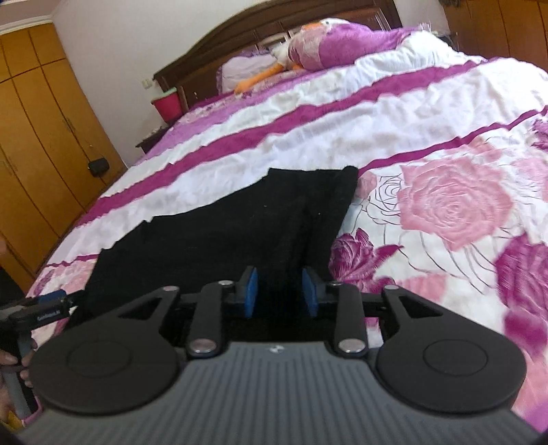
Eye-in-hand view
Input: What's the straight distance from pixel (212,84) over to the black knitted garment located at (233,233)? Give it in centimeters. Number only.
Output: 190.8
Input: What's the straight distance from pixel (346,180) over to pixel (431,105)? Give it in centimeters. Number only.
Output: 22.6
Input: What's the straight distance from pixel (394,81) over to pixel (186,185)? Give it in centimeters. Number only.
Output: 48.8
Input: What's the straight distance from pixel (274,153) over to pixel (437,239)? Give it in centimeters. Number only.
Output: 28.7
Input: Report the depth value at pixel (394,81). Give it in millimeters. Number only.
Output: 464
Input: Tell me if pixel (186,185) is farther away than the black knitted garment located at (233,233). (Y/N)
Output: Y
